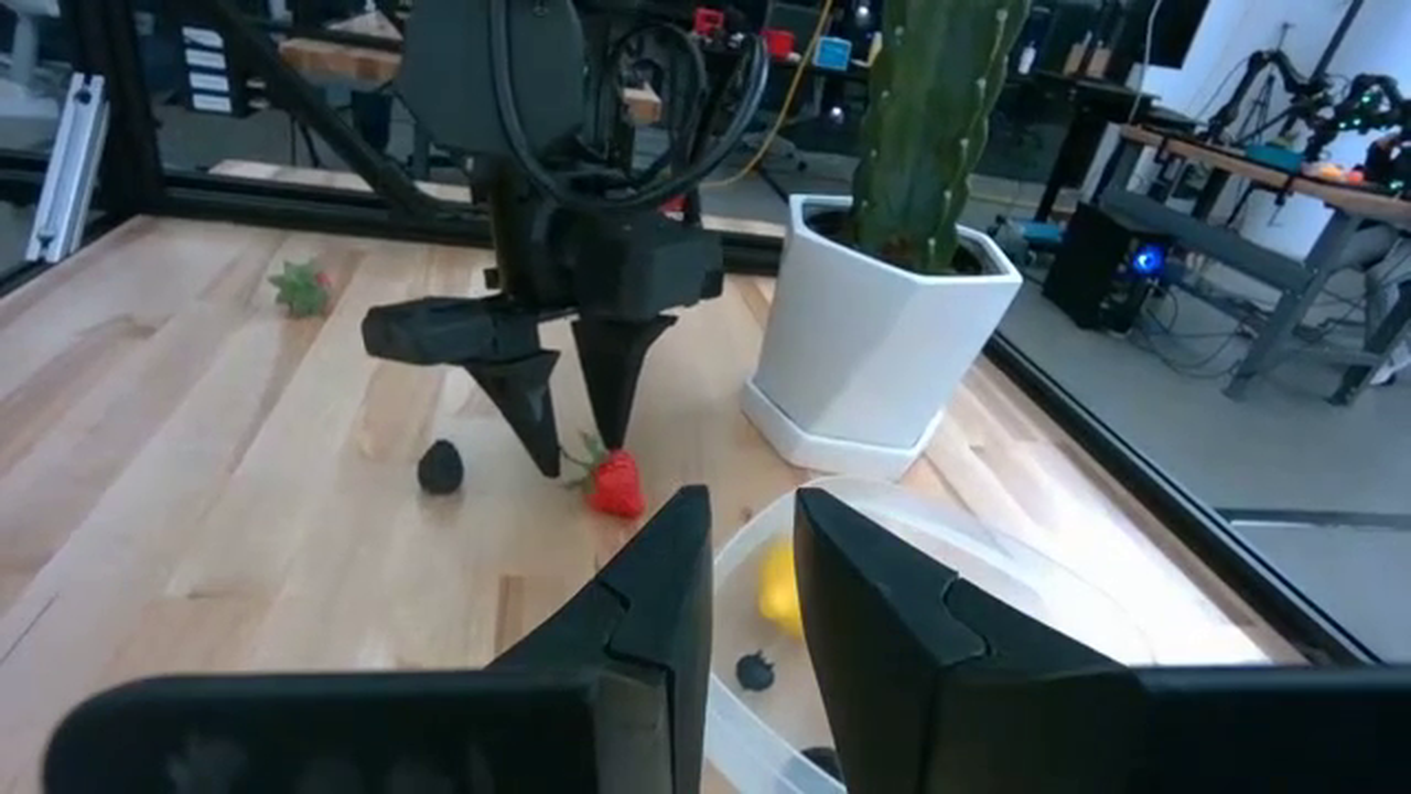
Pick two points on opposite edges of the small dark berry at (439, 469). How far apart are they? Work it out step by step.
Actual size ≈ 2.8 cm
Opposite edges: (439, 440), (439, 495)
Size in the image = 495 - 440 = 55 px
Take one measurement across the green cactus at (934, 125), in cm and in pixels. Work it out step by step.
Actual size ≈ 6.3 cm
Opposite edges: (867, 107), (986, 140)
Size in the image = √((986 - 867)² + (140 - 107)²) = 123 px
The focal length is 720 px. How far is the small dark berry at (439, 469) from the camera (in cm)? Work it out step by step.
Depth = focal length · actual size / size in the image = 720 · 2.8 / 55 = 36.7 cm
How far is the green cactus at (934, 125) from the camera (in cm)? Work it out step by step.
Depth = focal length · actual size / size in the image = 720 · 6.3 / 123 = 36.9 cm
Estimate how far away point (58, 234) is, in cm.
50.4
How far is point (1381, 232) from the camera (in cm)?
297.0
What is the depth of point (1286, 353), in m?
3.074
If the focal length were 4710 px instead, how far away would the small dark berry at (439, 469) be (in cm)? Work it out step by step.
Depth = focal length · actual size / size in the image = 4710 · 2.8 / 55 = 239.8 cm
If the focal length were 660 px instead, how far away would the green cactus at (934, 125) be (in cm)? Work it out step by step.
Depth = focal length · actual size / size in the image = 660 · 6.3 / 123 = 33.8 cm
